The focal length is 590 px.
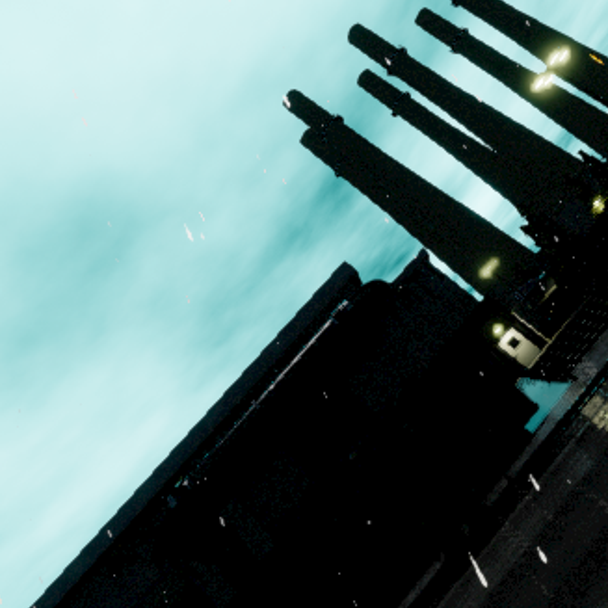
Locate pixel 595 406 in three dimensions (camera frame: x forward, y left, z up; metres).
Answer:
(17.12, -8.76, -3.04)

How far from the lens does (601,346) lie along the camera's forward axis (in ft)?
79.8

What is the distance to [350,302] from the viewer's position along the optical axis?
82.3ft

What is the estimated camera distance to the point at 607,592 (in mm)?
7211

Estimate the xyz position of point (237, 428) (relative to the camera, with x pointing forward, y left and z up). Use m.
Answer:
(24.92, 2.60, -5.04)

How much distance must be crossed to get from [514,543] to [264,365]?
46.2 ft

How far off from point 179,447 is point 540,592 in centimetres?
1865

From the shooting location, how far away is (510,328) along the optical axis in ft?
126

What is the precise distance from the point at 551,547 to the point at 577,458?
164 inches

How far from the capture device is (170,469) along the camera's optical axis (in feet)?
84.4

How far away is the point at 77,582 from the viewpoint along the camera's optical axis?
25.6 meters

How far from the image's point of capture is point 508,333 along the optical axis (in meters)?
38.2

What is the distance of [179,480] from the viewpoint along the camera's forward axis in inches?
1050

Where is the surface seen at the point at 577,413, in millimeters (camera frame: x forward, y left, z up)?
(18842, -9006, -3578)

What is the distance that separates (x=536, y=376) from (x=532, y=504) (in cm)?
1372

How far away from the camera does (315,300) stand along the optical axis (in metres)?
26.1
